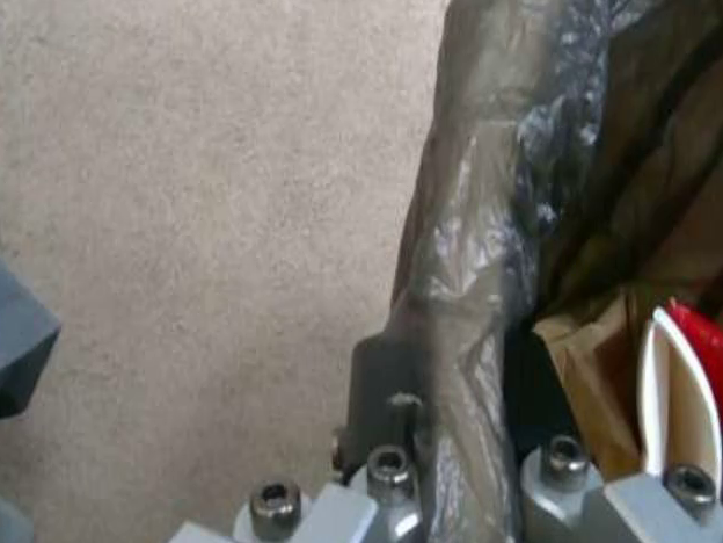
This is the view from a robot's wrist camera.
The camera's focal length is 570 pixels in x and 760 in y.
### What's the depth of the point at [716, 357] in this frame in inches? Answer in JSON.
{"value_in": 8.3}

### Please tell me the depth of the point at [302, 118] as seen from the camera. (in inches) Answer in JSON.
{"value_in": 16.7}

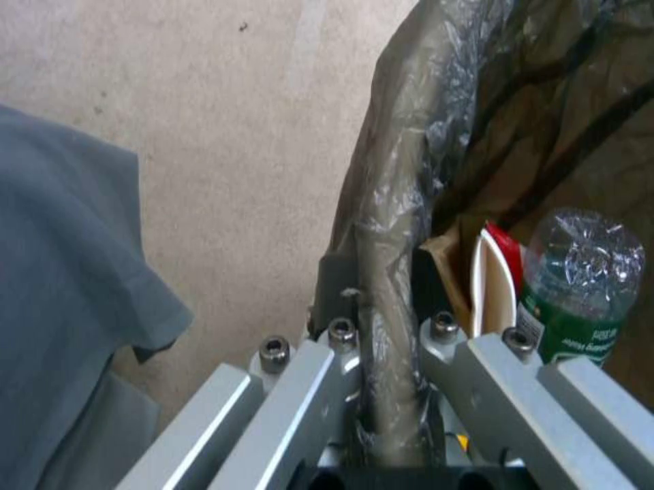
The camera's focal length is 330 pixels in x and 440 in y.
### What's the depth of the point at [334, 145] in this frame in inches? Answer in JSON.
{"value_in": 20.7}

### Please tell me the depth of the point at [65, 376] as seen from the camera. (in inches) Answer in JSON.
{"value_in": 7.0}

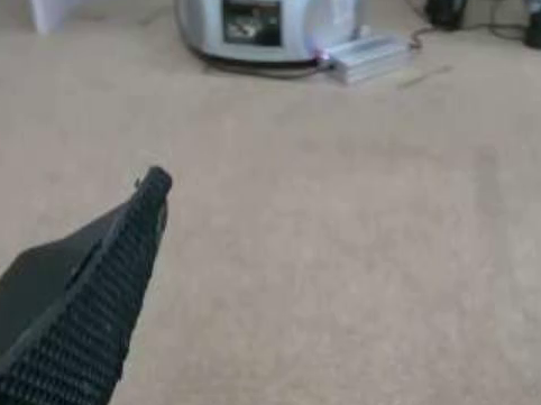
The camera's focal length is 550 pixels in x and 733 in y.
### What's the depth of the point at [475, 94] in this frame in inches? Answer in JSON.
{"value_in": 54.0}

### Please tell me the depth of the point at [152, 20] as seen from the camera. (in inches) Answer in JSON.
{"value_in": 73.9}

